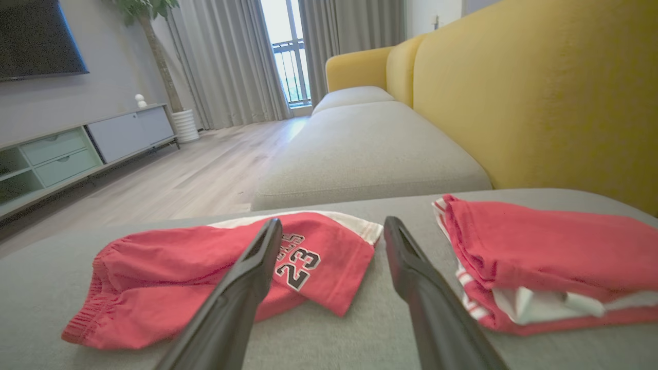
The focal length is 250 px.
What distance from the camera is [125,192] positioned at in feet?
5.850

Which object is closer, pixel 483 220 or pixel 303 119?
pixel 483 220

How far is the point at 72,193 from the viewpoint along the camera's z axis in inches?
76.28

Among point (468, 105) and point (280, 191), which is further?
point (468, 105)

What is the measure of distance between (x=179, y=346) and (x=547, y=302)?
23.2 centimetres

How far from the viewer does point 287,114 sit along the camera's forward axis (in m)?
3.606

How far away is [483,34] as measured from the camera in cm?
59.9

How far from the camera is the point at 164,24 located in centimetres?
300.9

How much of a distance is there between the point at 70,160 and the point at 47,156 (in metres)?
0.139

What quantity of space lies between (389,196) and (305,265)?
1.174 ft

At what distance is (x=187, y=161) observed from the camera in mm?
2328

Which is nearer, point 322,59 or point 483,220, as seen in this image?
point 483,220

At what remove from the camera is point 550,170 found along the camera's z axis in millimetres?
463

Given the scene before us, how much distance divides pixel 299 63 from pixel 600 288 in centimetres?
390.4

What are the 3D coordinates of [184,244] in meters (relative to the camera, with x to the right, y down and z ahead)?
(-0.161, 0.044, 0.281)

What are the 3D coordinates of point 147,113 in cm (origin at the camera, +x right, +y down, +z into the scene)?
(-175.7, -88.7, 239.6)

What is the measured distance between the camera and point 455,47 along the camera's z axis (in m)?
0.787
